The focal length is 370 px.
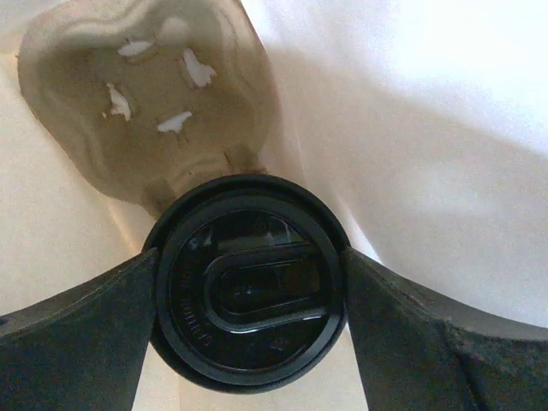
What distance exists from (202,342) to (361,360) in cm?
5.9

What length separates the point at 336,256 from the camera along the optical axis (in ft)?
0.481

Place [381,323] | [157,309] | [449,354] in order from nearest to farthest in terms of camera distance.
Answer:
[449,354] < [381,323] < [157,309]

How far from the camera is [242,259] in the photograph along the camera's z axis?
141mm

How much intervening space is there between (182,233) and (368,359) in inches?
3.01

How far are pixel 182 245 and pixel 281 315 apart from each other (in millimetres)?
47

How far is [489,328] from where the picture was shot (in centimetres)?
7.1

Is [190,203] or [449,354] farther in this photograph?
[190,203]

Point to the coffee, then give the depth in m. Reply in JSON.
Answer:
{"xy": [252, 247], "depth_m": 0.144}

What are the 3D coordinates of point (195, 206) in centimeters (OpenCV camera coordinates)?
(-3.0, 0.0, 14.1)

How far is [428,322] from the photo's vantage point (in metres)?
0.079

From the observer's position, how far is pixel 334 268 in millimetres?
145

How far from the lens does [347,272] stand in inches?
5.57

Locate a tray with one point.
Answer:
(140, 94)

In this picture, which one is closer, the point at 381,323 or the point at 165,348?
the point at 381,323

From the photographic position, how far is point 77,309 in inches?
3.24

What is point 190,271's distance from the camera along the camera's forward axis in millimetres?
139

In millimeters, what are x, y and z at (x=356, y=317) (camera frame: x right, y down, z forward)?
(29, 39, 131)
